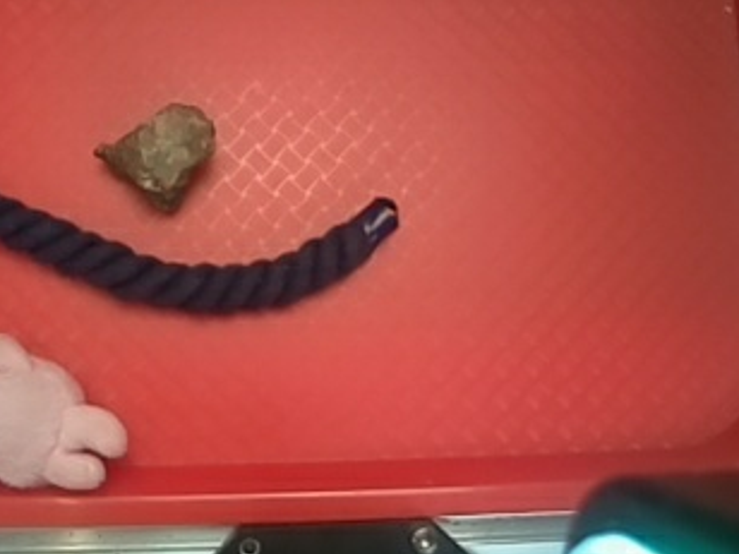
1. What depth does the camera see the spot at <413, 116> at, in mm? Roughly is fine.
302
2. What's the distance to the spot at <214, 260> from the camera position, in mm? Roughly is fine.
286
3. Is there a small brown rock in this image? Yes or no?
yes
